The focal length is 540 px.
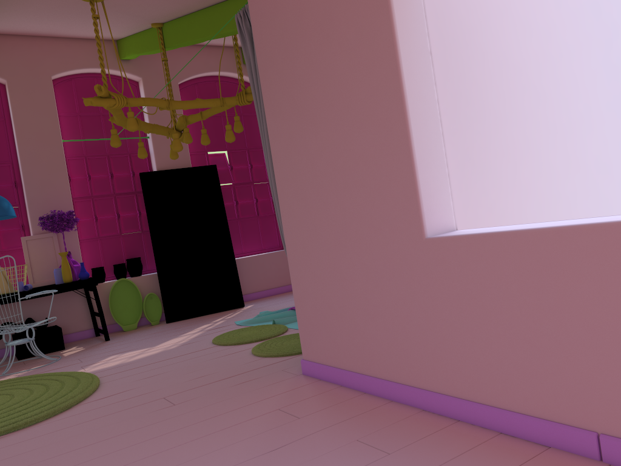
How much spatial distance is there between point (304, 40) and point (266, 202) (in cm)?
592

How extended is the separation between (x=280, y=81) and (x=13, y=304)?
17.1 ft

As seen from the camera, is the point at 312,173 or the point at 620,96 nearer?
the point at 312,173

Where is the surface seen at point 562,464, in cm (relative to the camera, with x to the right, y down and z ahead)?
(99, 88, 211)

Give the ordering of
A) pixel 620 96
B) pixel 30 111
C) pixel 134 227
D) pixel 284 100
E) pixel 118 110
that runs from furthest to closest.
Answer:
pixel 134 227, pixel 30 111, pixel 118 110, pixel 620 96, pixel 284 100

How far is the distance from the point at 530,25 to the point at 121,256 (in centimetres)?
629

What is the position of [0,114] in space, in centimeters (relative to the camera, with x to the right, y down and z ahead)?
(-410, -165, 713)

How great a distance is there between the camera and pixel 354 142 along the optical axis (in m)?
3.09

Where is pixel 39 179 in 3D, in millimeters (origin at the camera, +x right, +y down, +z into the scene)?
(-3601, -786, 7135)

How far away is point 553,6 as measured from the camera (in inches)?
141

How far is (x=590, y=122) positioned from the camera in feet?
12.3

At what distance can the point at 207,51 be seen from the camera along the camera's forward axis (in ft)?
28.0

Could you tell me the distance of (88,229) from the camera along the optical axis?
7634 millimetres

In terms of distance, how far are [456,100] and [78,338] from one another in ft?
20.2

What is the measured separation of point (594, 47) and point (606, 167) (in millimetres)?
861

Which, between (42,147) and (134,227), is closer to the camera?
(42,147)

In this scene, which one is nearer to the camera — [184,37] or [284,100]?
[284,100]

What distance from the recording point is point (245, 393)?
12.1 feet

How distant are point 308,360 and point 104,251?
4918 millimetres

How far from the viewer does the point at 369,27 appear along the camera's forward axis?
285 cm

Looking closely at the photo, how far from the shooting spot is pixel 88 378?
4.62 meters

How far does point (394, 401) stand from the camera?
10.1ft

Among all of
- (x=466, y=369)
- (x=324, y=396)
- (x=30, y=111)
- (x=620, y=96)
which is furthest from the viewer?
(x=30, y=111)
